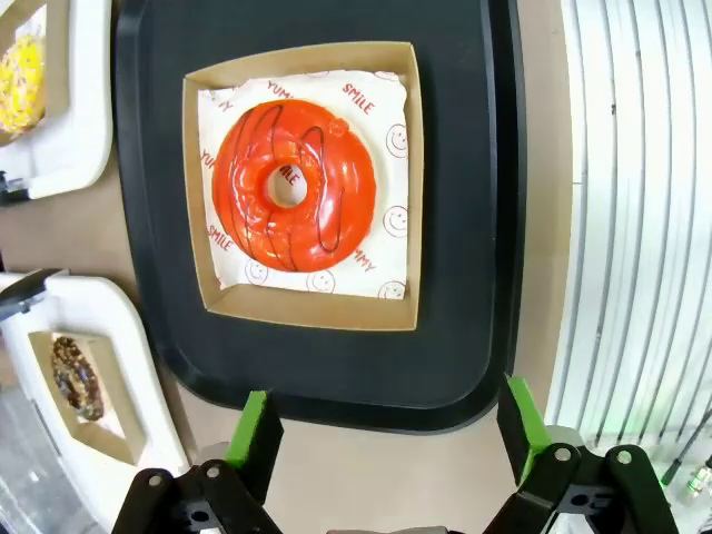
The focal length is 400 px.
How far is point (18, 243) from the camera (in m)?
0.344
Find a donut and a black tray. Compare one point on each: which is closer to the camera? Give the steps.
Donut: at (307, 236), depth ≈ 21.0 cm
Black tray: at (428, 378), depth ≈ 25.5 cm
Compare the depths: 21.0 < 25.5
Closer to the camera: donut
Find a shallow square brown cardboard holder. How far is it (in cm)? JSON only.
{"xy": [270, 305], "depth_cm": 24.3}
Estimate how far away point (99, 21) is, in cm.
21.3
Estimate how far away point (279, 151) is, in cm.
19.8
